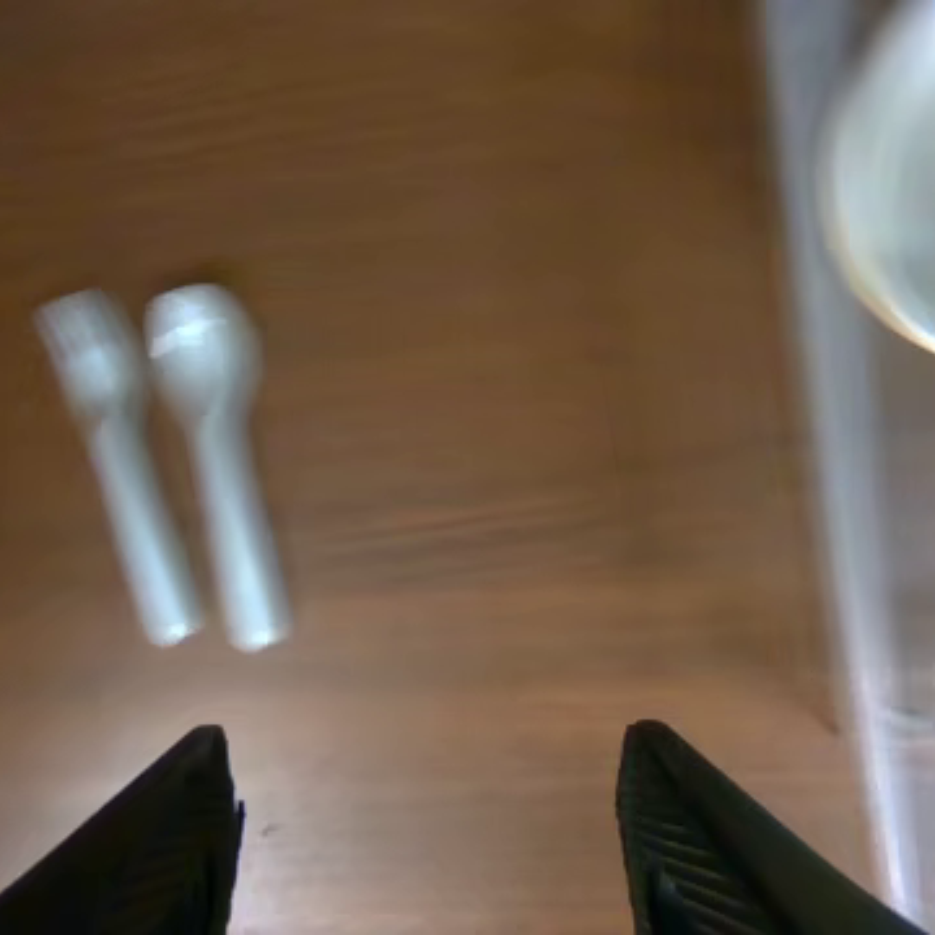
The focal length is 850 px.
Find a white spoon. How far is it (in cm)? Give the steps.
Pixel: (206, 349)
Edges: (191, 285), (263, 647)
Size in the image = √((263 - 191)² + (647 - 285)²) = 369 px
Actual size ≈ 16.2 cm
Distance from the camera = focal length · actual size / size in the image = 850 · 16.2 / 369 = 37.3 cm
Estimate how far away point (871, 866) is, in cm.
35.2
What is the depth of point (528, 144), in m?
0.322
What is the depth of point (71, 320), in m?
0.373
